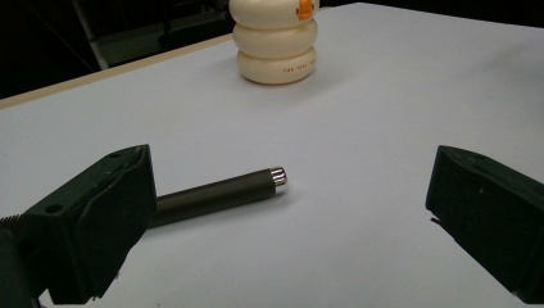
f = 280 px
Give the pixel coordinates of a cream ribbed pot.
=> (276,39)
